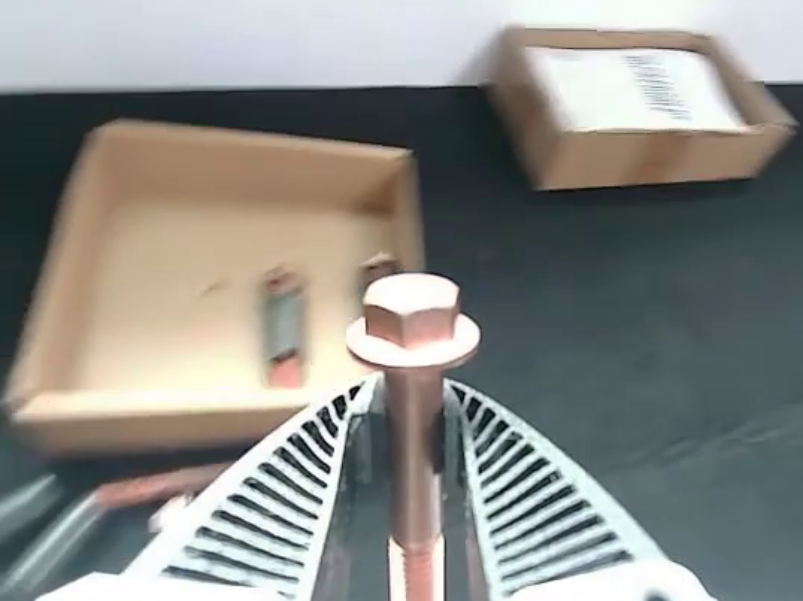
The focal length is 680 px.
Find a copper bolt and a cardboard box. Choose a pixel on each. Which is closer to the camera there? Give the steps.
Copper bolt: pixel (412, 334), depth ≈ 10.6 cm
Cardboard box: pixel (141, 352), depth ≈ 29.2 cm
Depths: 10.6 < 29.2
Closer to the camera: copper bolt
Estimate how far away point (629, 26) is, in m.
0.490
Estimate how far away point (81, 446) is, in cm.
26.2
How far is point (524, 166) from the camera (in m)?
0.439
